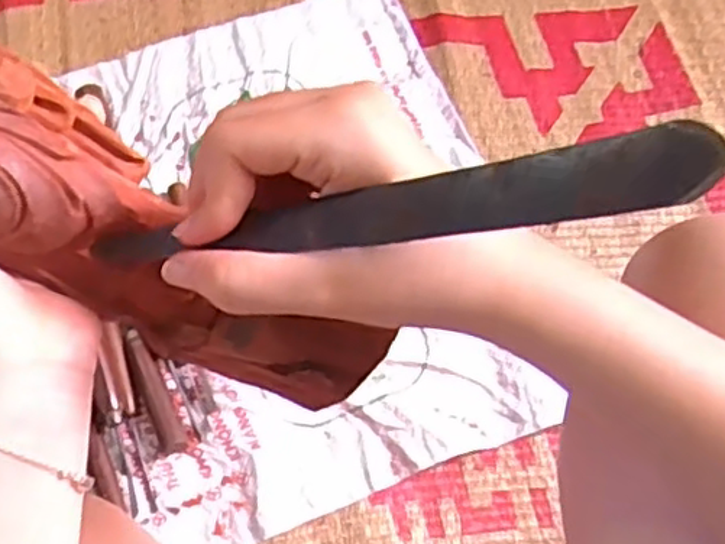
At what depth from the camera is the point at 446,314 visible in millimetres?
266

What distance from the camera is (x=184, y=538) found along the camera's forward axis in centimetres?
63.8

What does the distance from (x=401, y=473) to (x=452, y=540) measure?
0.063 meters

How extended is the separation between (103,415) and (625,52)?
58.8cm

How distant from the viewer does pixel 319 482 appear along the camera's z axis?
0.656 m

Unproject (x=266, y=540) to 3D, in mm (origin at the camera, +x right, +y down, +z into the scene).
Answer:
(-74, 208, 639)

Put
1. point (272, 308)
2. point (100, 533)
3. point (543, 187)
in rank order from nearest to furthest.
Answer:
point (543, 187) < point (272, 308) < point (100, 533)

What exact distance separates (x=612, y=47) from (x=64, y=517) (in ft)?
2.314

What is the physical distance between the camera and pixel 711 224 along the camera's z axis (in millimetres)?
341

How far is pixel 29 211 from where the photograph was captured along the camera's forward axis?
0.868ft

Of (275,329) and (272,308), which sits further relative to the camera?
(275,329)

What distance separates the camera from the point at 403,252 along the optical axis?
9.94 inches

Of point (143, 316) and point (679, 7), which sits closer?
point (143, 316)

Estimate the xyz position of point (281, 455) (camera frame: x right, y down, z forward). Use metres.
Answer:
(-0.065, 0.146, 0.659)

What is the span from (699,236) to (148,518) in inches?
18.76

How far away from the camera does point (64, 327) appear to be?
0.270m

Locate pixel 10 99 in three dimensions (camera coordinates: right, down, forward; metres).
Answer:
(-0.114, -0.056, 0.266)

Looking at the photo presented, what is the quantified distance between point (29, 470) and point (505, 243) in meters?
0.169

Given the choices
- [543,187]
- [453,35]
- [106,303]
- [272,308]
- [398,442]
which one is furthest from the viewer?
[453,35]

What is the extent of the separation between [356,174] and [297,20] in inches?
24.34

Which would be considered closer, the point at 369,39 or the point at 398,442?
the point at 398,442

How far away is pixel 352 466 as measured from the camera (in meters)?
0.661

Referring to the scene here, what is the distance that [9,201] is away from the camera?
0.260 meters
